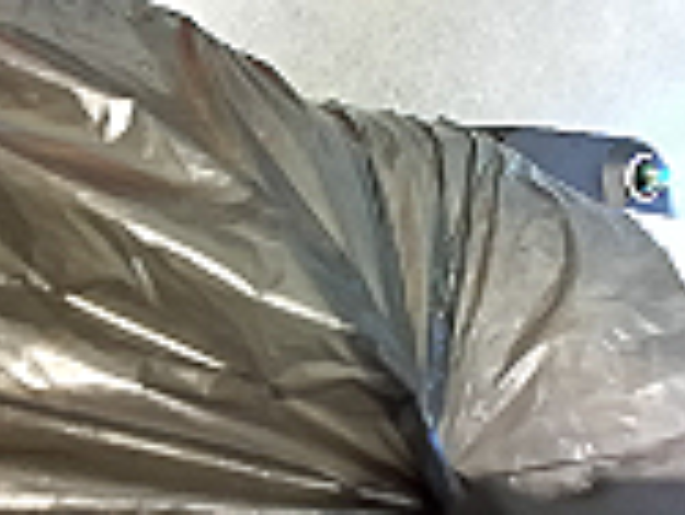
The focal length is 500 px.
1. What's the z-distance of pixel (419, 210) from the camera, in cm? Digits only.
14.1
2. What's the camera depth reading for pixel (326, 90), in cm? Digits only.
80.2
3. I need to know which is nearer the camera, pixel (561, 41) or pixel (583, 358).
pixel (583, 358)
